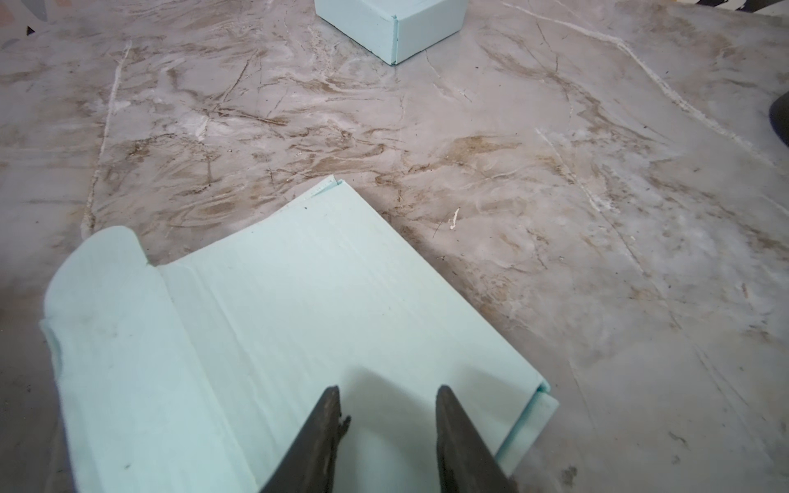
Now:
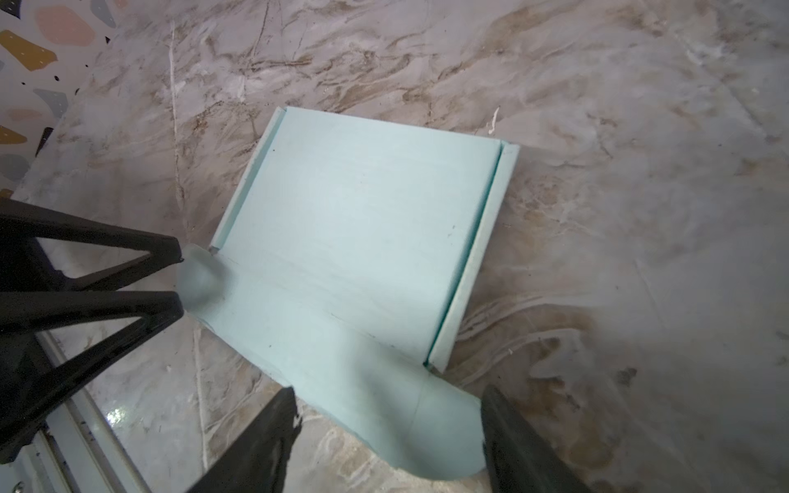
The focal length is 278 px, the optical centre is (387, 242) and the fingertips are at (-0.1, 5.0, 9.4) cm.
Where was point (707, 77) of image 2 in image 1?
[604, 221]
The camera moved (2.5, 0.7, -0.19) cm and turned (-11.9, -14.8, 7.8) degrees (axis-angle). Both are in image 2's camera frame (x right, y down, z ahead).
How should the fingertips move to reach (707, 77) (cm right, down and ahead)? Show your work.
In image 1: (604, 221)
Lens distortion: small
Corrected for the turn = (604, 221) rotated by (11.9, 14.8, -7.8) degrees = (761, 97)
Disparity in x = 761 − 707 = 54 px
Pixels from centre = 761 − 387 = 374 px
Depth = (focal length × move right − pixels from centre × move ahead) / disparity = (278 × 2.5 − 374 × (-0.19)) / 54 = (695 − (-71.06)) / 54 = 766.06 / 54 = 14.2 cm
Right of the camera ≈ 16.4 cm
Down from the camera ≈ -7.9 cm
Offset = (right, down, depth) − fingertips = (16.4, -7.9, 14.2) − (-0.1, 5.0, 9.4) = (16.5, -12.9, 4.8) cm
Would the fingertips close on that exact spot? no
